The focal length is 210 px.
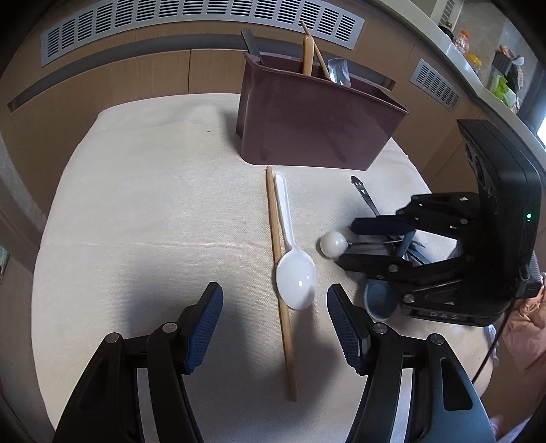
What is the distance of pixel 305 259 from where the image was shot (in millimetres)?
154

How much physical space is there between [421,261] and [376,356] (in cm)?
17.1

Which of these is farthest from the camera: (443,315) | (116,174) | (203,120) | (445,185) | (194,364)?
(445,185)

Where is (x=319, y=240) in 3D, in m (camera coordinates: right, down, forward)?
(0.039, 0.009, 0.176)

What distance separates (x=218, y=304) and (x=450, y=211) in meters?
0.179

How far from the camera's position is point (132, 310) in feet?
0.362

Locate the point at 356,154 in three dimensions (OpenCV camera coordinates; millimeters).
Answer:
(99, -91, 227)

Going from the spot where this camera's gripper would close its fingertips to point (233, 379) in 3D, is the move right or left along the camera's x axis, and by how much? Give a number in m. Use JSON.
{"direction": "left", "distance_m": 0.025}

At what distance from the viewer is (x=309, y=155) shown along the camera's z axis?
8.44 inches

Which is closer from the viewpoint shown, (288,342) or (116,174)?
(288,342)

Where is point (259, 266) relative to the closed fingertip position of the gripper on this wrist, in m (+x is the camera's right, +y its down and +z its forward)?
(-0.010, -0.008, 0.021)

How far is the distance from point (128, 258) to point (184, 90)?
0.307m

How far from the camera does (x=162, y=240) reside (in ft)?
0.471

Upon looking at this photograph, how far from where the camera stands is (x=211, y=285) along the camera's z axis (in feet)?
0.355

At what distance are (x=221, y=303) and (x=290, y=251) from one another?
6.5 cm

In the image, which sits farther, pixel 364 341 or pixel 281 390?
pixel 281 390

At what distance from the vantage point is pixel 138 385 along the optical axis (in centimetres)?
8.4

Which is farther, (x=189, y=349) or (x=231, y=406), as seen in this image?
(x=231, y=406)

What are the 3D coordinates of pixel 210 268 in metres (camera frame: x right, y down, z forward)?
(-0.045, 0.027, 0.142)

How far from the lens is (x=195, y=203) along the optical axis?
0.168m

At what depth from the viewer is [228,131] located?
23.5 cm

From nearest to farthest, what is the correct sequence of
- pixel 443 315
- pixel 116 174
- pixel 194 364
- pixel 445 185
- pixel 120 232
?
1. pixel 194 364
2. pixel 443 315
3. pixel 120 232
4. pixel 116 174
5. pixel 445 185

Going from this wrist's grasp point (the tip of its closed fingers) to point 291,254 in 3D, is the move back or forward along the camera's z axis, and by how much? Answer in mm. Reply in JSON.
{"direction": "forward", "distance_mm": 23}

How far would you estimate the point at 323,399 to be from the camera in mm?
106

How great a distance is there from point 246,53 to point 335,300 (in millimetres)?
230

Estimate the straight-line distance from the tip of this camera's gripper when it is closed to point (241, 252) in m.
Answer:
0.038

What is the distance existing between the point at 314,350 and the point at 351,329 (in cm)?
6.3
